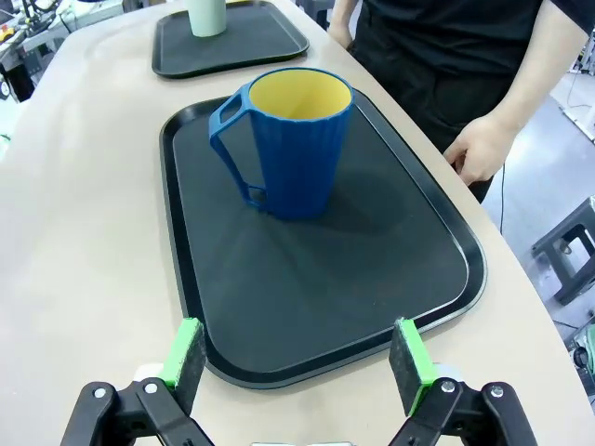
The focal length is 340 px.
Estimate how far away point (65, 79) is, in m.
0.49
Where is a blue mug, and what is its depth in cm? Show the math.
Position in the image: (298, 107)
Edge pixels: (210, 121), (340, 153)
Apparent size = √((340 - 210)² + (153 - 121)²) = 134 px
Physical size ≈ 10.4 cm
Distance from the camera = focal length · physical size / apparent size = 340 · 10.4 / 134 = 26.4 cm
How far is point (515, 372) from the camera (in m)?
0.23
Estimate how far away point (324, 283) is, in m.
0.28
